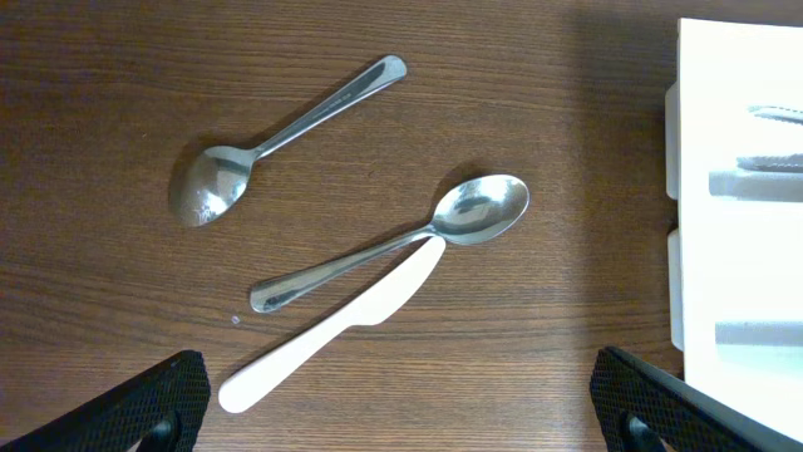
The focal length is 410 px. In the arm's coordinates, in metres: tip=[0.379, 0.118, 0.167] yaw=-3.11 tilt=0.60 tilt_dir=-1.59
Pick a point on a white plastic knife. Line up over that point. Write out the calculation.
White plastic knife: at (369, 309)
Going straight down, the gripper lands at: (392, 314)
Error right in the image ≈ -0.015 m
Error up in the image ≈ 0.003 m
Image right, in the arm's axes = (cos(yaw), sin(yaw)) = (cos(-3.11), sin(-3.11)) = (-1.000, -0.032)
Image up, in the arm's axes = (-sin(yaw), cos(yaw)) = (0.032, -1.000)
Move = error right × image right + error up × image up = -0.015 × (-1.000, -0.032) + 0.003 × (0.032, -1.000) = (0.015, -0.003) m
Goal = tip + move = (0.379, 0.118) + (0.015, -0.003) = (0.394, 0.115) m
Length of the move = √(0.015² + (-0.003)²) = 0.015 m
Lined up before the move (within 0.02 m)? 0.015 < 0.02, so yes
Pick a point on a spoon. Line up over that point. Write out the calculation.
Spoon: at (481, 207)
Going straight down, the gripper lands at: (392, 314)
Error right in the image ≈ 0.059 m
Error up in the image ≈ 0.072 m
Image right, in the arm's axes = (cos(yaw), sin(yaw)) = (cos(-3.11), sin(-3.11)) = (-1.000, -0.032)
Image up, in the arm's axes = (-sin(yaw), cos(yaw)) = (0.032, -1.000)
Move = error right × image right + error up × image up = 0.059 × (-1.000, -0.032) + 0.072 × (0.032, -1.000) = (-0.057, -0.074) m
Goal = tip + move = (0.379, 0.118) + (-0.057, -0.074) = (0.322, 0.044) m
Length of the move = √((-0.057)² + (-0.074)²) = 0.093 m
Lined up before the move (within 0.02 m)? 0.093 ≥ 0.02, so no
